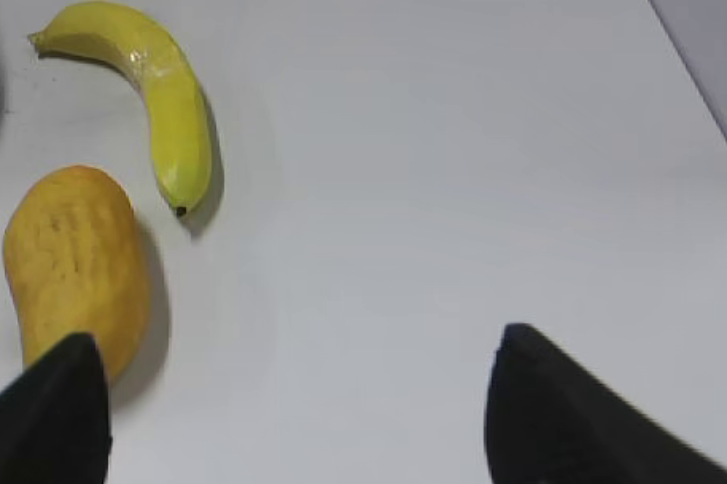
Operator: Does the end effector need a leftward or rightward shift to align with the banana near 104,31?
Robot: Left
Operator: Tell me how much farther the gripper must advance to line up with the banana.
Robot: 14.7 inches
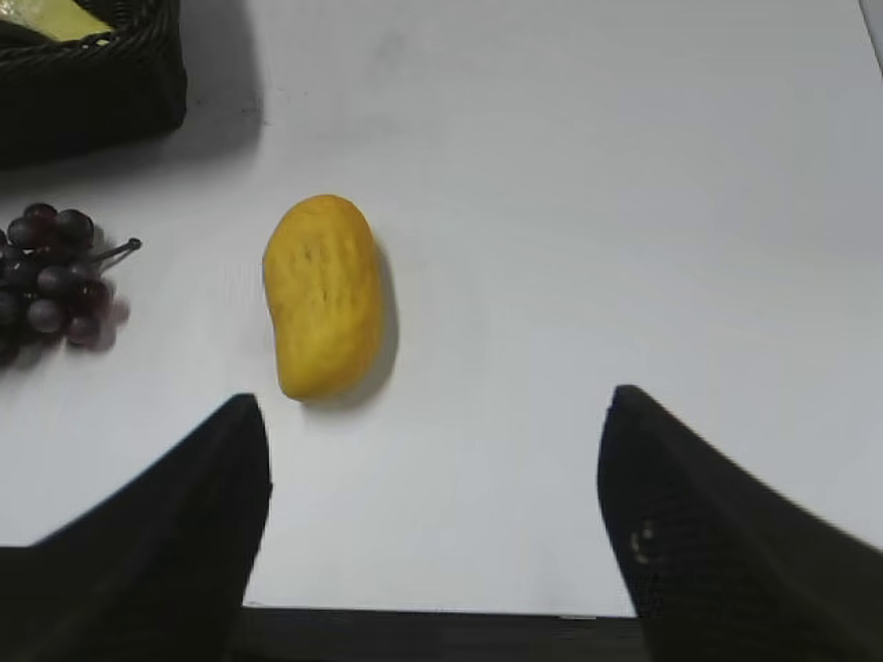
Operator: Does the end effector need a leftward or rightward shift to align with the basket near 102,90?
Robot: Left
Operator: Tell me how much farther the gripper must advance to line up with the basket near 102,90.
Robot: 11.9 inches
